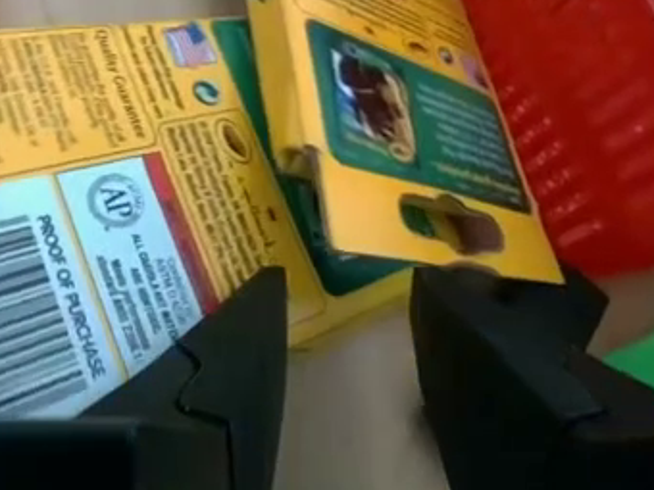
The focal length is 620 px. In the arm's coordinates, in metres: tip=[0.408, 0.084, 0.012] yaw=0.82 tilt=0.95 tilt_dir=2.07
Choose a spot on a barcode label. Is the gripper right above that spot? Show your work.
Barcode label: at (2, 304)
Where the gripper would land: (322, 306)
Gap right in the image ≈ -0.054 m
Gap up in the image ≈ -0.008 m
Image right, in the arm's axes = (cos(yaw), sin(yaw)) = (cos(0.82), sin(0.82)) = (0.682, 0.731)
Image up, in the arm's axes = (-sin(yaw), cos(yaw)) = (-0.731, 0.682)
Move = gap right × image right + gap up × image up = -0.054 × (0.682, 0.731) + (-0.008) × (-0.731, 0.682) = (-0.031, -0.045) m
Goal = tip + move = (0.408, 0.084) + (-0.031, -0.045) = (0.377, 0.039) m
Length of the move = √((-0.031)² + (-0.045)²) = 0.055 m
Lined up (within 0.02 m)? 0.055 ≥ 0.02, so no
